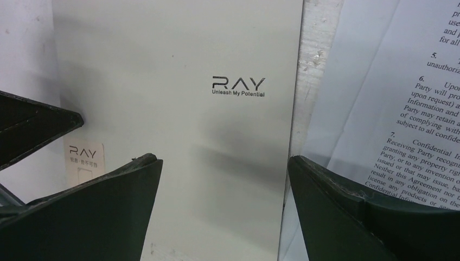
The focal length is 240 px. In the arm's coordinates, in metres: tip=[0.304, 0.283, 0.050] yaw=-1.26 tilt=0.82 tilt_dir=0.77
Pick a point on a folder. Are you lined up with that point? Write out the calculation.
Folder: pixel (178, 109)
Going straight down, the gripper lands at: (246, 146)
Error right in the image ≈ -0.064 m
Error up in the image ≈ 0.028 m
Image right, in the arm's axes = (cos(yaw), sin(yaw)) = (cos(-1.26), sin(-1.26)) = (0.306, -0.952)
Image up, in the arm's axes = (-sin(yaw), cos(yaw)) = (0.952, 0.306)
Move = error right × image right + error up × image up = -0.064 × (0.306, -0.952) + 0.028 × (0.952, 0.306) = (0.007, 0.069) m
Goal = tip + move = (0.304, 0.283) + (0.007, 0.069) = (0.311, 0.352) m
Distance to move = √(0.007² + 0.069²) = 0.069 m
Lined up (within 0.02 m)? 0.069 ≥ 0.02, so no
